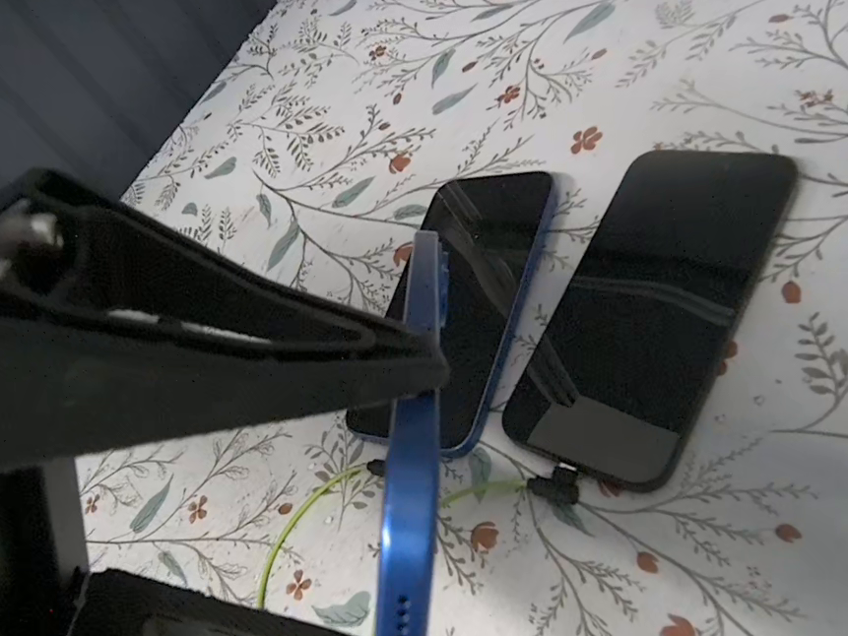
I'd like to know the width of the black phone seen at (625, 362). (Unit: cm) 7.1
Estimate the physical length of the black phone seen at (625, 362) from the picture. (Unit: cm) 14.8
